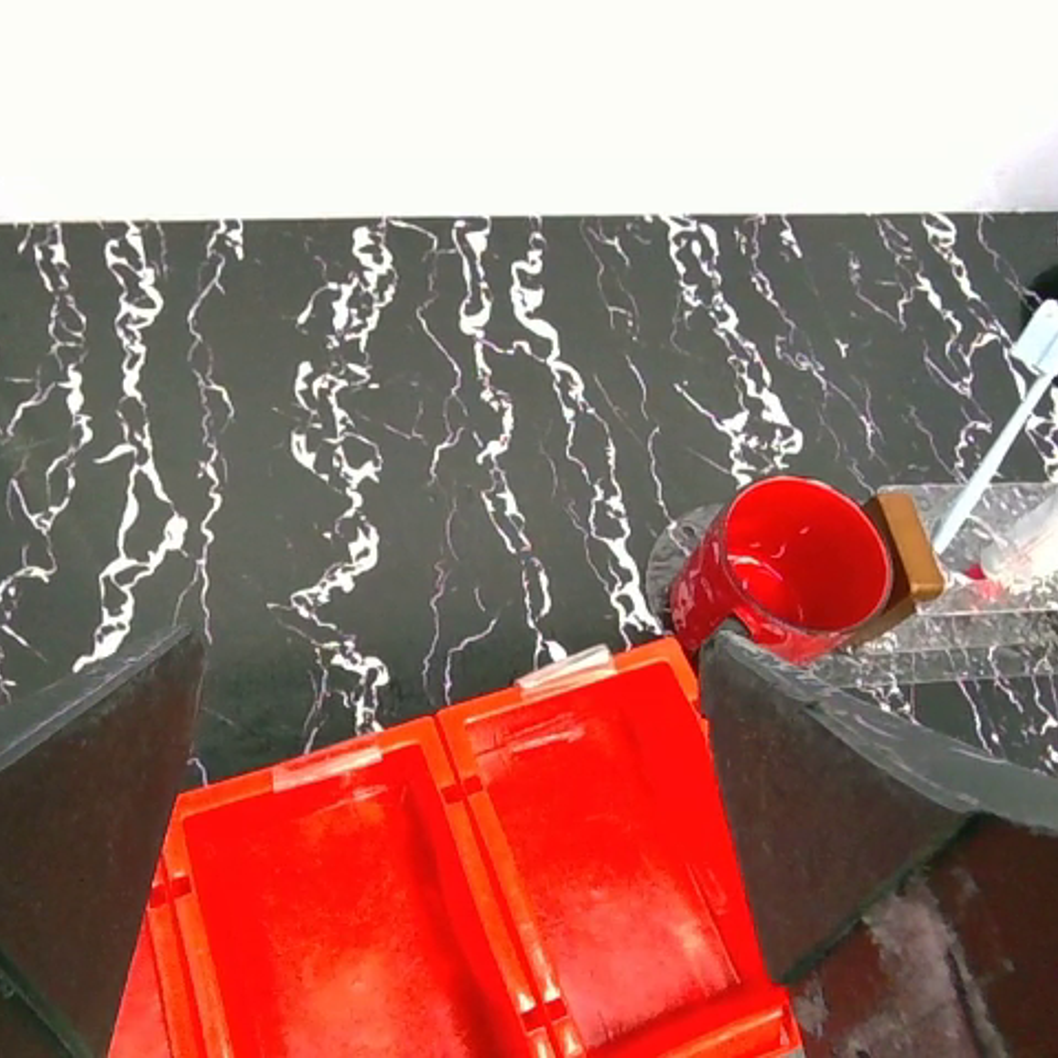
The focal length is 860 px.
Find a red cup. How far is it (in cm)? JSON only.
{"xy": [790, 560], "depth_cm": 48.0}
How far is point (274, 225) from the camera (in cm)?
59.7
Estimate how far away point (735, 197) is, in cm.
64.3
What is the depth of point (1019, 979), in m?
0.07
